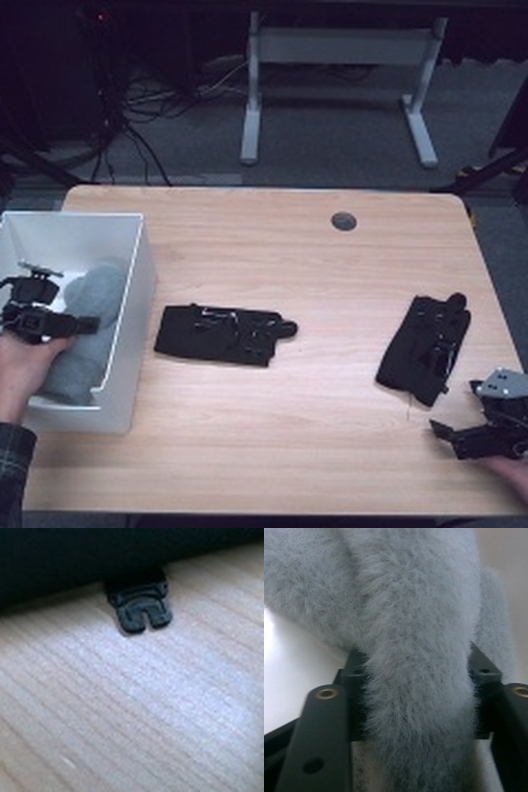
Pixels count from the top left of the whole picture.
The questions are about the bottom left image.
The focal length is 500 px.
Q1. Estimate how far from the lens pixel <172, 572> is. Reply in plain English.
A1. Somewhere near 11.8cm.

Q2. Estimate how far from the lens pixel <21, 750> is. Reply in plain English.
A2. Somewhere near 9.5cm.

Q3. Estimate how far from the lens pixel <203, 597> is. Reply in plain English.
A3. Somewhere near 11.7cm.

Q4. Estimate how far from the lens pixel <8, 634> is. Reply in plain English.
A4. Somewhere near 10.4cm.

